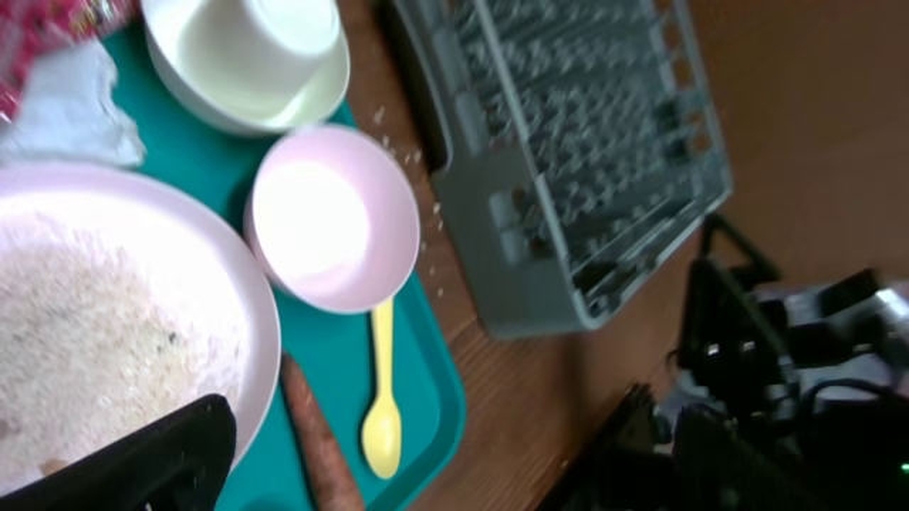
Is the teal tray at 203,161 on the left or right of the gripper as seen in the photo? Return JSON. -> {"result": "left"}
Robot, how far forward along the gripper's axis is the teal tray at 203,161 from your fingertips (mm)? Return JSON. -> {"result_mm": 213}
